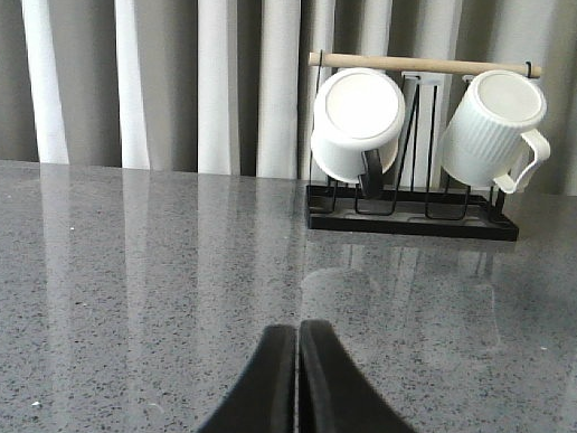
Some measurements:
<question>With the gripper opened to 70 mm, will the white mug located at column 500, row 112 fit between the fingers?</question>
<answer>No</answer>
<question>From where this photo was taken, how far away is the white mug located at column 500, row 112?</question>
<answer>~526 mm</answer>
